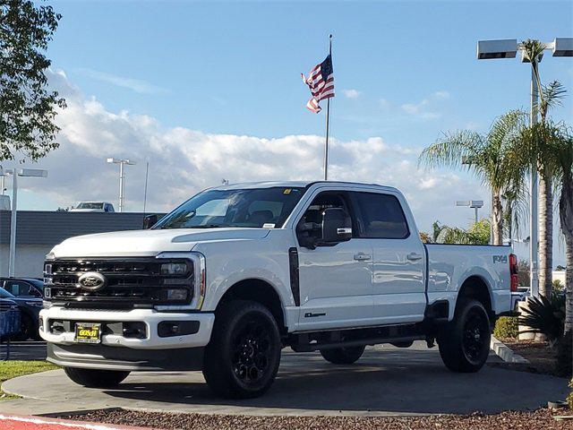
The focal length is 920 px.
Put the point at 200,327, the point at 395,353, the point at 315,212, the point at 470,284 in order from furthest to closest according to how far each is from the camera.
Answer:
the point at 395,353, the point at 470,284, the point at 315,212, the point at 200,327

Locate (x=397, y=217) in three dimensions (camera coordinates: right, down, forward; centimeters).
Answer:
(142, 3, 1176)

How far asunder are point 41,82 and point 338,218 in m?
15.5

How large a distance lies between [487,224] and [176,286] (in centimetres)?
5501

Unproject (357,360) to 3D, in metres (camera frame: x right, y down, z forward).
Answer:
(1.06, 2.16, 13.72)

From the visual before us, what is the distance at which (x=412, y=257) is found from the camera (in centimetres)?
1148

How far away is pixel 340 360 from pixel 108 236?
16.6 feet

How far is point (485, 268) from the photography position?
42.4 feet

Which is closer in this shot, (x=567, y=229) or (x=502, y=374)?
(x=502, y=374)

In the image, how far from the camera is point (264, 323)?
929cm

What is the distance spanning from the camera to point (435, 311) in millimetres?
11906

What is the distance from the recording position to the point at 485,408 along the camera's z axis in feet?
29.7

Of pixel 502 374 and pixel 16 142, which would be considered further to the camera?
pixel 16 142

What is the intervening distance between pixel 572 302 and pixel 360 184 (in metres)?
5.33

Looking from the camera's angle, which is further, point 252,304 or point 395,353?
point 395,353

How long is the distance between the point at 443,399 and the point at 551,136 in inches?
297

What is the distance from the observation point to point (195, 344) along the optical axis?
28.5 ft

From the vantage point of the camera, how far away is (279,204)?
33.8 feet

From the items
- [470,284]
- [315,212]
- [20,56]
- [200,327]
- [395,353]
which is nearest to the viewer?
[200,327]

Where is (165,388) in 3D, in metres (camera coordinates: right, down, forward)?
(-1.35, 1.93, 10.30)

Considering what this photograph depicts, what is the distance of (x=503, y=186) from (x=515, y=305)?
9.65 m

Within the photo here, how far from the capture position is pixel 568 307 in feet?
48.9

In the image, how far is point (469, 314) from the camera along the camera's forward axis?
12.5 m
